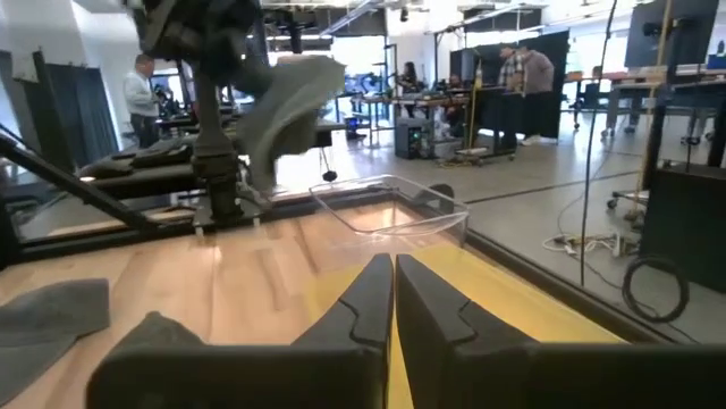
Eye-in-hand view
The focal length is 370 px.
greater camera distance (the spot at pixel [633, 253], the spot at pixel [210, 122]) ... The spot at pixel [633, 253]
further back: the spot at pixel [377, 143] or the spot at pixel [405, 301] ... The spot at pixel [377, 143]
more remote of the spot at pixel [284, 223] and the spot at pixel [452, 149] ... The spot at pixel [452, 149]
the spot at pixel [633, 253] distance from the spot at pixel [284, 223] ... 7.9 ft
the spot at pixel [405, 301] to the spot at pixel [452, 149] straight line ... 16.1 ft
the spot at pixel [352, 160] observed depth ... 16.2 ft
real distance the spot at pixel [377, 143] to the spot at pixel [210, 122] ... 15.4 ft
